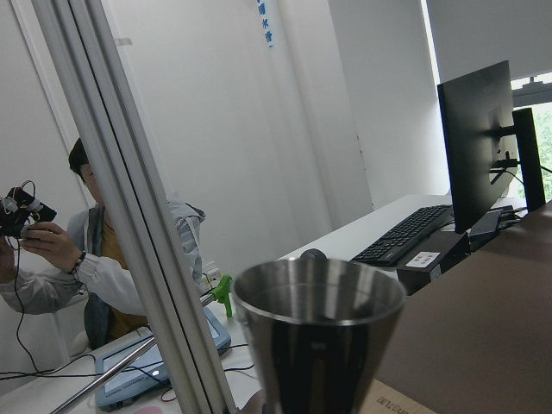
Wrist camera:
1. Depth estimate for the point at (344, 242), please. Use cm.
About 136.2 centimetres
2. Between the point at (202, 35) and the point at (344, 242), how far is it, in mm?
About 1794 millimetres
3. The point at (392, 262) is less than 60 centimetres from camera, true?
No
